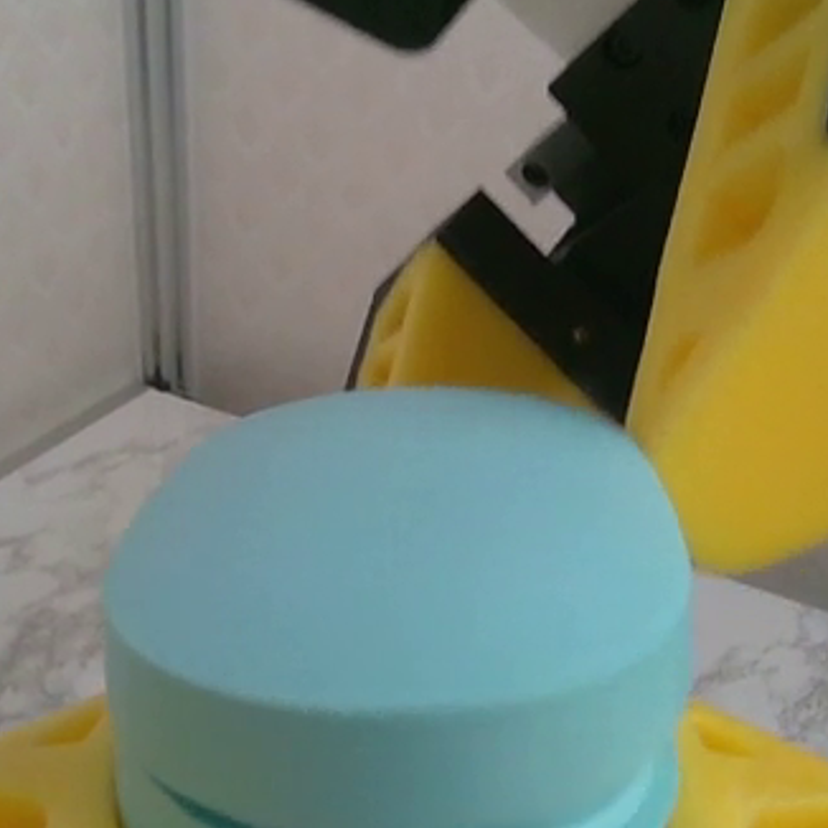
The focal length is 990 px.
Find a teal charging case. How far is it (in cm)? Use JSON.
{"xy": [402, 661], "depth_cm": 5.5}
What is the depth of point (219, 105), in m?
0.811
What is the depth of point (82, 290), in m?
0.824
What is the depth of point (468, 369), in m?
0.165
